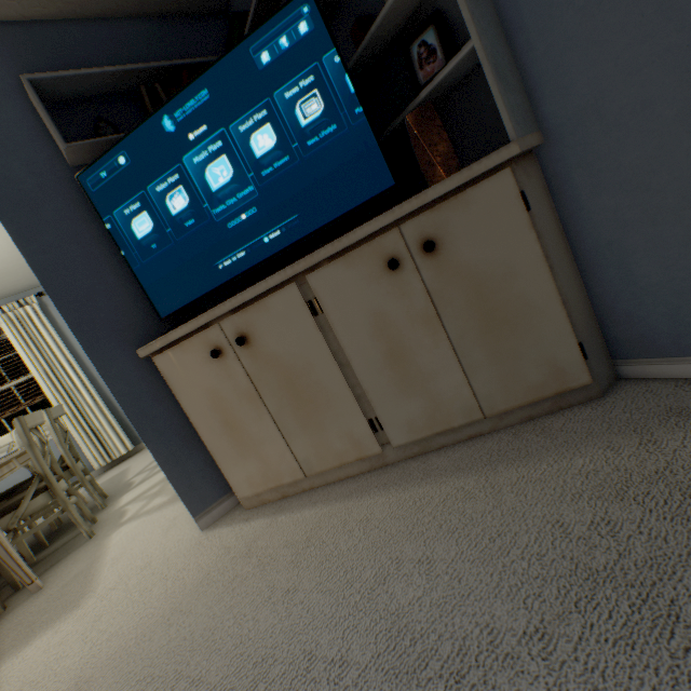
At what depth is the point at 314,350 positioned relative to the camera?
55.6 inches

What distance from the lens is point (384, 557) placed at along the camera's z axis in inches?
41.3

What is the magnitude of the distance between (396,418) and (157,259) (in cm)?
128

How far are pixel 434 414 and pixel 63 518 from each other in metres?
3.91

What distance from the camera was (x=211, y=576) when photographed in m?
1.38

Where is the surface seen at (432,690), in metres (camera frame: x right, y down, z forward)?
(0.17, 0.68, 0.69)

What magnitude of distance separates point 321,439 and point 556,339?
1004 mm

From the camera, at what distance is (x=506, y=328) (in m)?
1.24

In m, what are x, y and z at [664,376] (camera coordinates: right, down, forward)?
(1.11, 0.11, 1.20)

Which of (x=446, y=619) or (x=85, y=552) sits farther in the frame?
(x=85, y=552)

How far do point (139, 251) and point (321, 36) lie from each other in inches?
44.8

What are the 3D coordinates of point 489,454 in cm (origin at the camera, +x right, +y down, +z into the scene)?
(53, 40, 127)

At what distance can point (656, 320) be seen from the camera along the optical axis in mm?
1136

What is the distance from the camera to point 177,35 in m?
1.91

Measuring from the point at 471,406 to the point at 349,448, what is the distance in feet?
1.78

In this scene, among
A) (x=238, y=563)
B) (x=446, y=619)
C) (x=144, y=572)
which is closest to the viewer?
(x=446, y=619)

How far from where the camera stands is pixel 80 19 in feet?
5.56

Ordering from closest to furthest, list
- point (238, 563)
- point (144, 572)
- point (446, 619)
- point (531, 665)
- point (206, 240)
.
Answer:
point (531, 665) < point (446, 619) < point (238, 563) < point (206, 240) < point (144, 572)

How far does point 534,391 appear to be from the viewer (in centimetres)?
128

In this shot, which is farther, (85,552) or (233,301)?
(85,552)

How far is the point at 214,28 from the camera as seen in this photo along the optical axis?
2.01m

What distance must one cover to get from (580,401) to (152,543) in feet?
7.25
